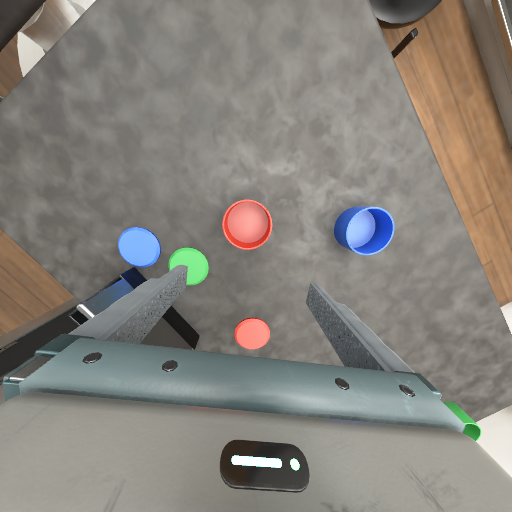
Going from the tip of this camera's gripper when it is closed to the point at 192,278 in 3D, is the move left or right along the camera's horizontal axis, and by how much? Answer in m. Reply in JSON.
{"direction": "left", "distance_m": 0.131}

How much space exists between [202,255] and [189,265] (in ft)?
0.116

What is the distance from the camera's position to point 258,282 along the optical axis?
1.440 ft

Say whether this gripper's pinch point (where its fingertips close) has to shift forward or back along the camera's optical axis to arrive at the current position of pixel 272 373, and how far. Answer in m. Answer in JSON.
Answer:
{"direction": "back", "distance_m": 0.139}

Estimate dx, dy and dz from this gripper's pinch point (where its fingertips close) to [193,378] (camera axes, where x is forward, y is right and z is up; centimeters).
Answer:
(-14.6, -1.2, -0.7)

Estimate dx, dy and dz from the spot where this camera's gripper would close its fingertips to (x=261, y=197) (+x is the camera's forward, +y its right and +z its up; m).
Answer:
(0.186, 0.019, 0.149)

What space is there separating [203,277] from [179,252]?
73mm

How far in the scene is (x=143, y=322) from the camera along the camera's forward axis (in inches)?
4.64

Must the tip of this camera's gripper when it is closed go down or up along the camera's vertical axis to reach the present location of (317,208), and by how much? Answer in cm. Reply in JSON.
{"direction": "up", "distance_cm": 12.9}

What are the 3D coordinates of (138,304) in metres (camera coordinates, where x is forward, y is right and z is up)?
(0.115, -0.070, -0.029)

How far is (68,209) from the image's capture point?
0.388 m

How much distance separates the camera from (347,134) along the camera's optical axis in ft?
1.202

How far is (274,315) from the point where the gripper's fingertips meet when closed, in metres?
0.284

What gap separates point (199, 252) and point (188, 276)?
59 millimetres

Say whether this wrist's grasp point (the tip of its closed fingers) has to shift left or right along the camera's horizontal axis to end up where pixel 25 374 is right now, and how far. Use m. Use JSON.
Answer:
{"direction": "left", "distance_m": 0.067}

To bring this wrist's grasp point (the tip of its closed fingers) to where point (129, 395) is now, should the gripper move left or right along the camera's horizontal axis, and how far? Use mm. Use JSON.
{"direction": "left", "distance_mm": 27}

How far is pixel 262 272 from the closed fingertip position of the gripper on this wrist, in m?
0.228

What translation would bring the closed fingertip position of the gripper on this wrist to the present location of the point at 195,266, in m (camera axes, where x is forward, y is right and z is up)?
(0.209, -0.122, 0.008)

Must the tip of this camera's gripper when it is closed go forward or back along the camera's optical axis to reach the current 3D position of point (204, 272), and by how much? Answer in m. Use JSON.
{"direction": "forward", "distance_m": 0.213}

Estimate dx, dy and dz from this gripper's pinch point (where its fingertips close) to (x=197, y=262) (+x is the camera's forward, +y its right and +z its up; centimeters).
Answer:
(20.7, -11.7, 1.7)
